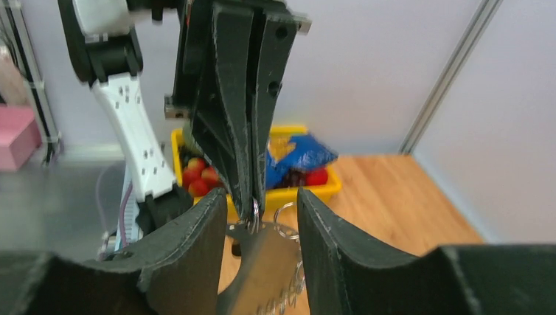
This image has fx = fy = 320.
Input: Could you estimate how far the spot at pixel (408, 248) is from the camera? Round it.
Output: The camera is separated from the spot at pixel (408, 248) by 72 cm.
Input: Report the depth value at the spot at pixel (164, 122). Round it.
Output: The camera is separated from the spot at pixel (164, 122) by 78 cm.
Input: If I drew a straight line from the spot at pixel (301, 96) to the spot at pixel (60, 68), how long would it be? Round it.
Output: The 3D distance between the spot at pixel (301, 96) and the spot at pixel (60, 68) comes to 56 cm.
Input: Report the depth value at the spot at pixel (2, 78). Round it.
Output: Seen from the camera, the spot at pixel (2, 78) lies at a depth of 71 cm.
